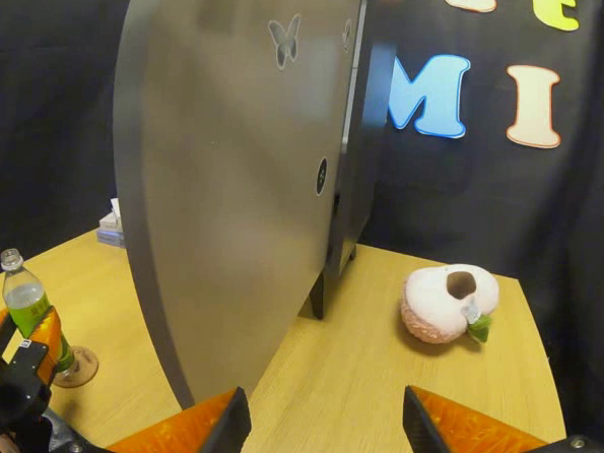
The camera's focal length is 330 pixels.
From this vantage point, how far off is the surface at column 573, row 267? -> 67.8 centimeters
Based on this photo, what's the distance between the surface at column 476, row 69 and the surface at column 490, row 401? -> 94.2 centimeters
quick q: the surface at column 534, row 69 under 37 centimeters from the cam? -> No
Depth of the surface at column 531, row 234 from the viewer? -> 77.4 centimeters
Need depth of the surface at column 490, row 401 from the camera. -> 33.9 centimeters
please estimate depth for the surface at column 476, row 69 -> 75.0 centimeters
